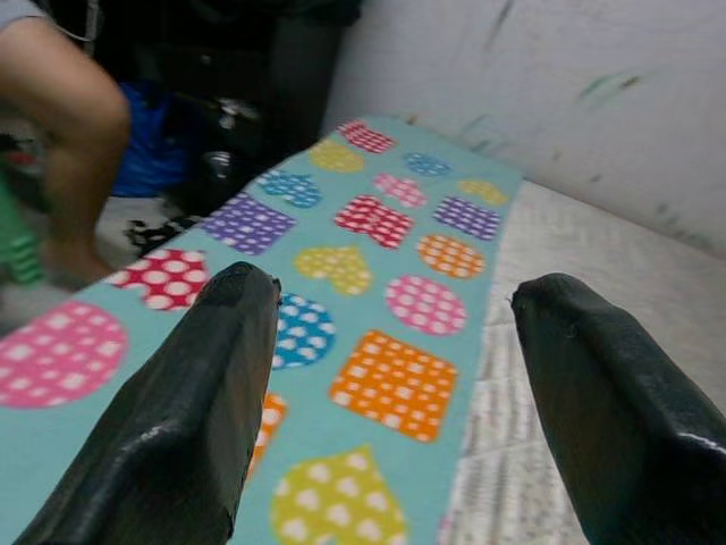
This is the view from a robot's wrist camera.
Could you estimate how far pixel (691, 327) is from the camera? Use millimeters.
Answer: 851 millimeters
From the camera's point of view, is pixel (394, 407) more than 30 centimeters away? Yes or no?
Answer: yes
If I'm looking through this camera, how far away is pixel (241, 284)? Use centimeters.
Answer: 8.6 centimeters
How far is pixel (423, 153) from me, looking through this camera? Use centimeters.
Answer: 116.8 centimeters
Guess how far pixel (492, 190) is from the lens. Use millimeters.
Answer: 1110 millimeters
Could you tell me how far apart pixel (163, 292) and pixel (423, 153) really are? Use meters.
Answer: 0.781 meters
